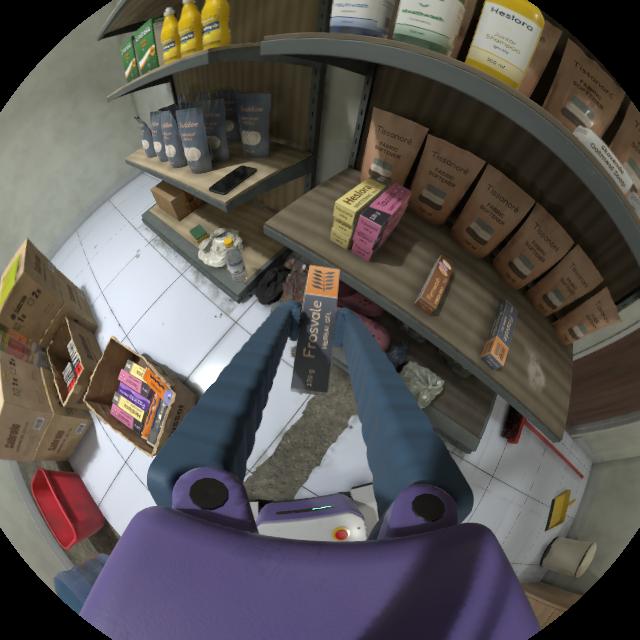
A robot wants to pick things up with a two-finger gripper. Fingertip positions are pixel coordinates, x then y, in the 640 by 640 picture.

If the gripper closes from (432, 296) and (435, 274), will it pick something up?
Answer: No

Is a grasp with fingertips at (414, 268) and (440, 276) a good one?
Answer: No

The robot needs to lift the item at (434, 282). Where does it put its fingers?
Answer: [[422, 276], [445, 292]]

